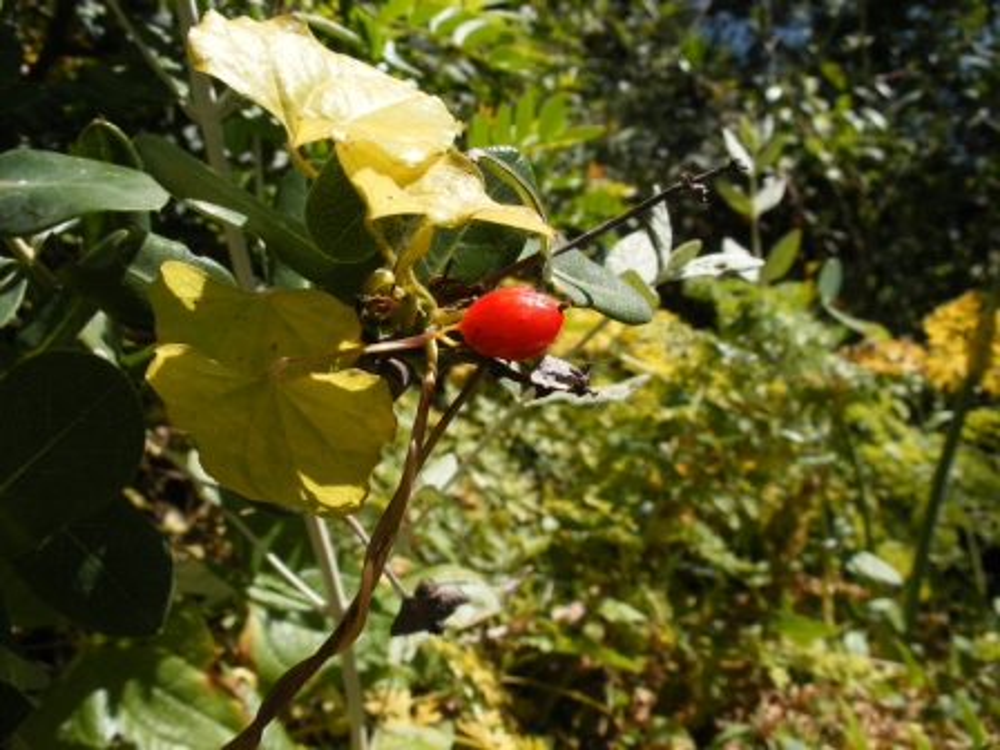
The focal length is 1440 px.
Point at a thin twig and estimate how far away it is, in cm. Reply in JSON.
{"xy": [617, 219], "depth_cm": 23.4}
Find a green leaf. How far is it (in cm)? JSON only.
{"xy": [248, 215], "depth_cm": 23.5}
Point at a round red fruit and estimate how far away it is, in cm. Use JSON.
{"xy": [512, 322], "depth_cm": 20.9}
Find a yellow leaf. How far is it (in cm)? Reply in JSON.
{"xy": [320, 88], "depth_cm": 21.8}
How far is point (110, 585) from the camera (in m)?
0.269
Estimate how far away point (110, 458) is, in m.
0.240
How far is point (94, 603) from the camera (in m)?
0.269
